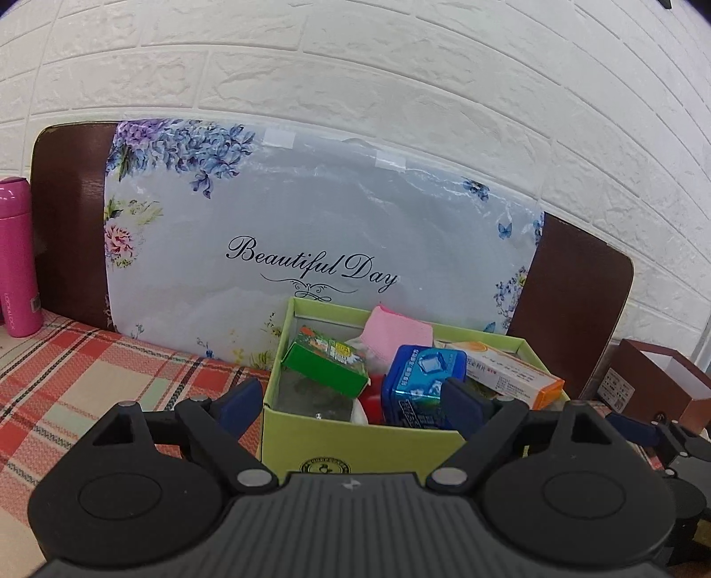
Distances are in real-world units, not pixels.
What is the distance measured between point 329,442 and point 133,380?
220 millimetres

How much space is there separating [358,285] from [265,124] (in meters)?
0.19

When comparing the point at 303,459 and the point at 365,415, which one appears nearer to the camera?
the point at 303,459

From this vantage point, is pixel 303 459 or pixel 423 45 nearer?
pixel 303 459

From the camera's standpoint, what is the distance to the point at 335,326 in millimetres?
339

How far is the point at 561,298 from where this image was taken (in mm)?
357

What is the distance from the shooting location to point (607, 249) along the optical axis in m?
0.34

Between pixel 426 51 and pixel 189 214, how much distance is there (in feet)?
0.97

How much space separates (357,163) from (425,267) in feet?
0.41

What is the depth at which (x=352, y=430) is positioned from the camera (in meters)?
0.20

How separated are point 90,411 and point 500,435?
0.32 metres

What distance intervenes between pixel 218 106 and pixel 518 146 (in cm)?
32.4

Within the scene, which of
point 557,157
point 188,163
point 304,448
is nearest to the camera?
point 304,448

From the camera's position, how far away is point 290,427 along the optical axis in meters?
0.19

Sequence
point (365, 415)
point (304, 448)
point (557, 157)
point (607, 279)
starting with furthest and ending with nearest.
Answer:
point (607, 279), point (557, 157), point (365, 415), point (304, 448)

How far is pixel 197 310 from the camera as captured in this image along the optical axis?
0.34 m

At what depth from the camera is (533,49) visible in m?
0.26

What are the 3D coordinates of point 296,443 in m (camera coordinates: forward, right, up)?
(0.200, -0.035, -0.093)

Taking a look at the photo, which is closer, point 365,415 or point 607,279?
point 365,415

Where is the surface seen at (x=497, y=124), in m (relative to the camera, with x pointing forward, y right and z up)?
(0.296, 0.159, 0.191)

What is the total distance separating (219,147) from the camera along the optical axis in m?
0.27

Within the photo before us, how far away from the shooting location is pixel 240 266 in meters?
0.32

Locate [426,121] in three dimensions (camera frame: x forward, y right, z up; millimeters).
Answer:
(295, 78, 183)
